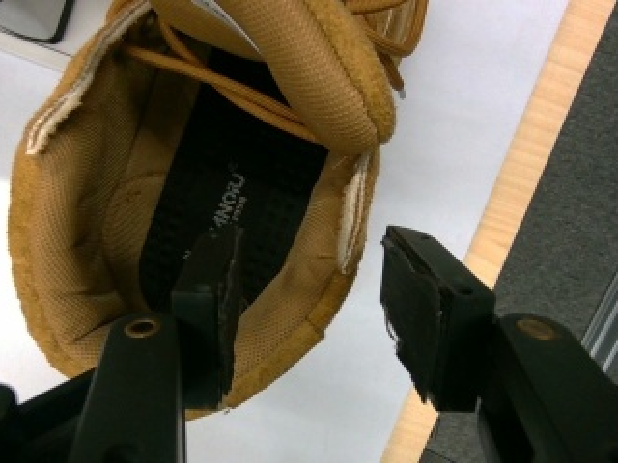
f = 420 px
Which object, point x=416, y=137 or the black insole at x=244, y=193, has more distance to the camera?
point x=416, y=137
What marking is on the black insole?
Pale printed lettering
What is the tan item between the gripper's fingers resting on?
It is resting on a white surface.
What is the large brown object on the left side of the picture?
A shoe or boot
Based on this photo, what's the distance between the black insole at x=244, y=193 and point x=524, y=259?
90.8 cm
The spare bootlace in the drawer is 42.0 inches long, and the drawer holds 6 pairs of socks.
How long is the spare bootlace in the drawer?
The spare bootlace is 42.0 inches long.
